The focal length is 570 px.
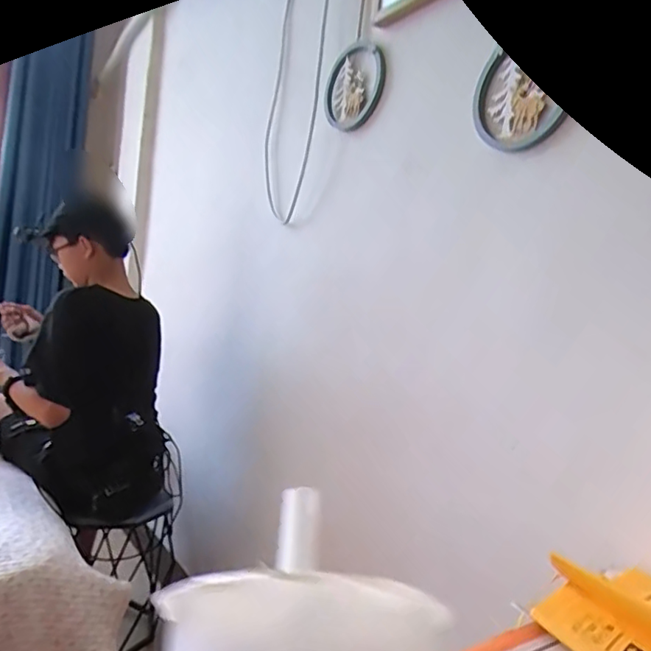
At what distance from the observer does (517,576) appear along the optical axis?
84.7 cm

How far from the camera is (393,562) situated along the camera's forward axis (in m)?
0.854

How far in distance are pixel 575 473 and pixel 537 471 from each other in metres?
0.055

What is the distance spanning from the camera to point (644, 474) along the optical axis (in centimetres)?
84.2

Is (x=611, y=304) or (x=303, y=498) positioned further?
(x=611, y=304)

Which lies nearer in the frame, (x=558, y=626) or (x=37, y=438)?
(x=558, y=626)

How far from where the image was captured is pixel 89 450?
150.5 centimetres

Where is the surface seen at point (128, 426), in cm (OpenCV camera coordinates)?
(-50.6, 26.0, 146.6)

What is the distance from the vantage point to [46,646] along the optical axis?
105.3 cm

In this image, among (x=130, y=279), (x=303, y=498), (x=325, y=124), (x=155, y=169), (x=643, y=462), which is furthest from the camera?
(x=155, y=169)

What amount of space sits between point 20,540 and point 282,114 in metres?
1.225

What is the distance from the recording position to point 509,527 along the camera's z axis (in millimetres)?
861

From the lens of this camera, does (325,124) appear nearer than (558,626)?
No

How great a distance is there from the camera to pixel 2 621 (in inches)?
40.09

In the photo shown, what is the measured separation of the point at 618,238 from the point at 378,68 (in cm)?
65.4

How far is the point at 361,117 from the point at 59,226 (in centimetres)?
81.5

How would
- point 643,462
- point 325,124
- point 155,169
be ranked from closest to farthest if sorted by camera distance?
point 643,462
point 325,124
point 155,169

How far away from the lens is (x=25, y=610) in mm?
1039

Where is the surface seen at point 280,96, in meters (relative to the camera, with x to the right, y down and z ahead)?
(-0.129, -0.655, 1.629)

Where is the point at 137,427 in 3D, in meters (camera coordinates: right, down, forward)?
(-0.485, 0.263, 1.472)

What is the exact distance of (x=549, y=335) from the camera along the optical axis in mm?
892

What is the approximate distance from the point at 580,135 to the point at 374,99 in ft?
1.762

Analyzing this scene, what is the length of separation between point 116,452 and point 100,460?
51 mm
